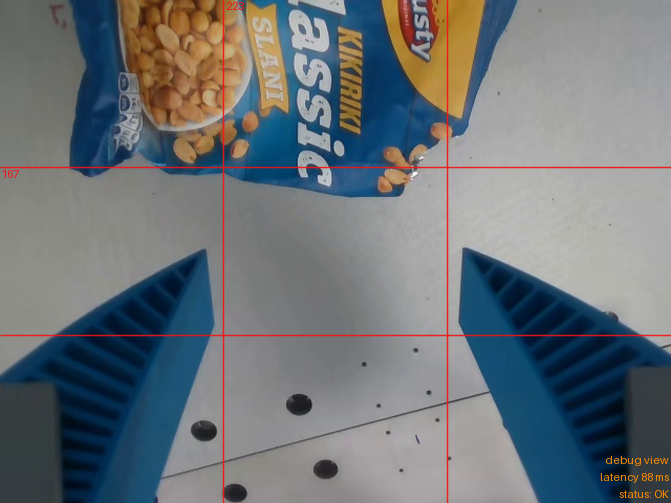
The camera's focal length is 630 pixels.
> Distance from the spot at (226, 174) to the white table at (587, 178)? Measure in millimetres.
210 mm
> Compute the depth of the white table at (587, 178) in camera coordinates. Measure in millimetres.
374 mm
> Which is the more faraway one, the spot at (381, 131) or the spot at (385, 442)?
the spot at (385, 442)
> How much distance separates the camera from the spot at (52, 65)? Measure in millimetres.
344 mm
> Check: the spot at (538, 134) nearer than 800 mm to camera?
yes
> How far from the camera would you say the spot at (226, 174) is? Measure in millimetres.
362 mm
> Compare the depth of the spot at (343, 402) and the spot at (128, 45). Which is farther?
the spot at (343, 402)
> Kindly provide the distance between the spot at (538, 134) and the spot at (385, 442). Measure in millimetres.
235 mm
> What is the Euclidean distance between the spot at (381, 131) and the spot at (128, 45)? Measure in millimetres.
132 mm
